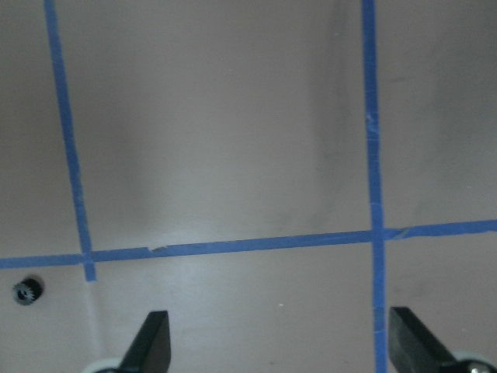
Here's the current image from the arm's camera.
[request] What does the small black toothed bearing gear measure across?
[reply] 2.8cm
